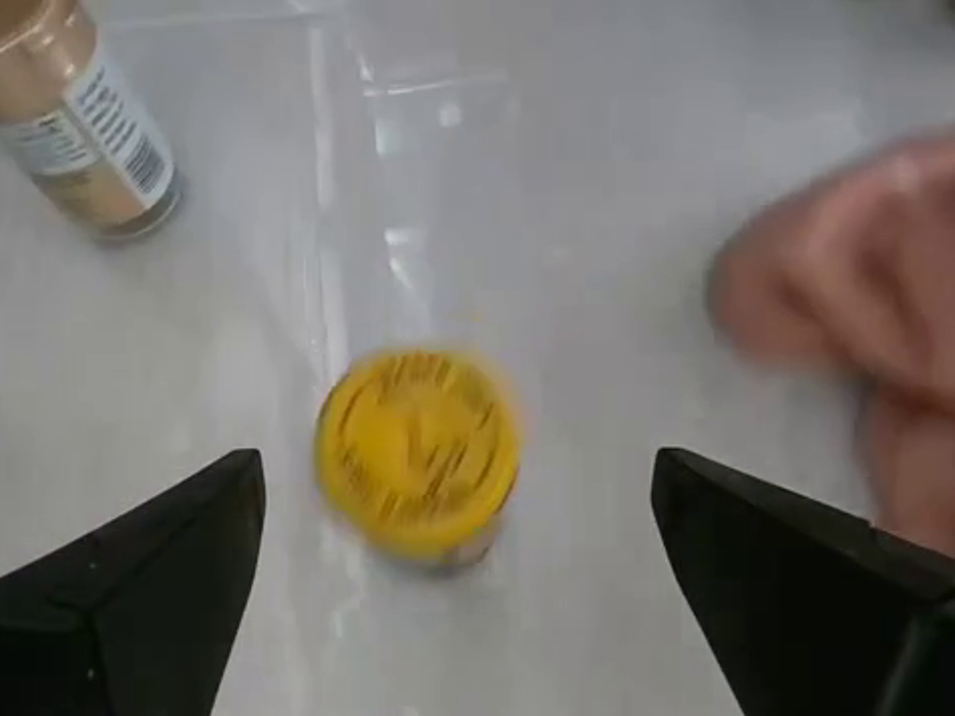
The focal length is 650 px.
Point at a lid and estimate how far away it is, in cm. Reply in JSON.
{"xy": [417, 447], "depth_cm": 14.8}
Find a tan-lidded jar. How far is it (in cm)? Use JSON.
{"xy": [41, 101], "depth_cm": 22.8}
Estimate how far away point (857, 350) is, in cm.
23.5
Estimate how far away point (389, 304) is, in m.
0.289
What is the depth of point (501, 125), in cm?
32.0
